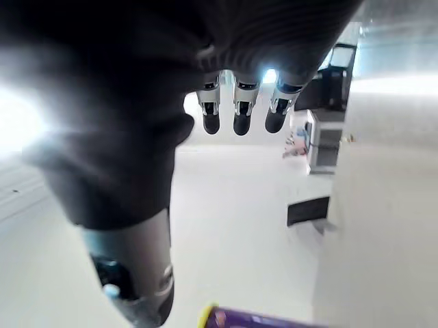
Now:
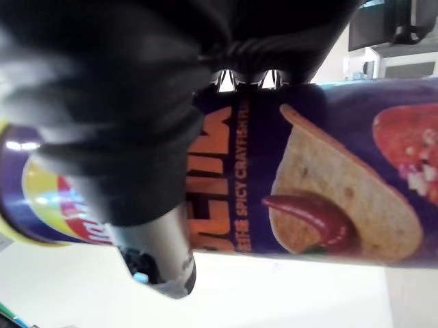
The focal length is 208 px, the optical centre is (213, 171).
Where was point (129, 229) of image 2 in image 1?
on the gripper
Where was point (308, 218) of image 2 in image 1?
out of view
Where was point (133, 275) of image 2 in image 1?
on the gripper
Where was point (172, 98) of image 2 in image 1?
on the gripper
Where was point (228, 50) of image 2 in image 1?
on the gripper
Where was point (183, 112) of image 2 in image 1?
on the gripper
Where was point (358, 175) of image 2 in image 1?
out of view
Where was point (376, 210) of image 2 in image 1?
out of view
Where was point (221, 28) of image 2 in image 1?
on the gripper
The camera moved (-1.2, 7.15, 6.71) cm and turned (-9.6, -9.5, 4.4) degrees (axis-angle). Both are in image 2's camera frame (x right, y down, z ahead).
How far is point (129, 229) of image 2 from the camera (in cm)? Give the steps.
Match in image 1: it moves with the camera, so can't triangulate
Depth ≈ 6.5 cm
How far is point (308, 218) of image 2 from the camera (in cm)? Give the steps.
Match in image 1: out of view, so can't triangulate
Depth ≈ 7.3 cm
